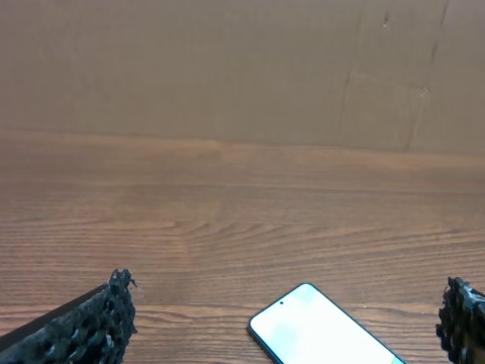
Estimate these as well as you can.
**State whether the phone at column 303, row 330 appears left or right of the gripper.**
right

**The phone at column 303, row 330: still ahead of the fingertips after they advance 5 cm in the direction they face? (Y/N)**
Y

